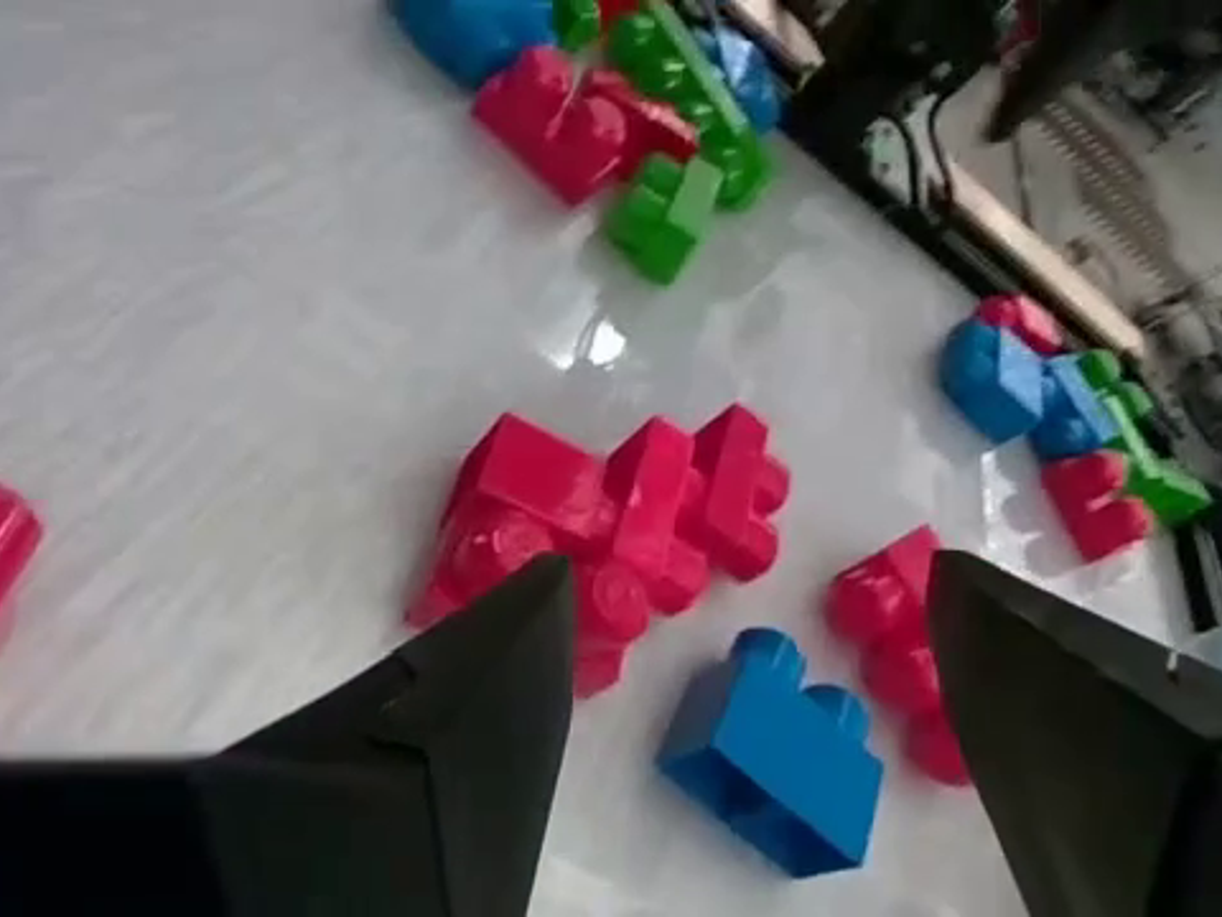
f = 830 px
Input: How much jaw opening does the blue block require? (in cm)
Output: 7.3cm
Input: I'd like the distance from the camera to the blue block. (in cm)
Output: 25.6cm
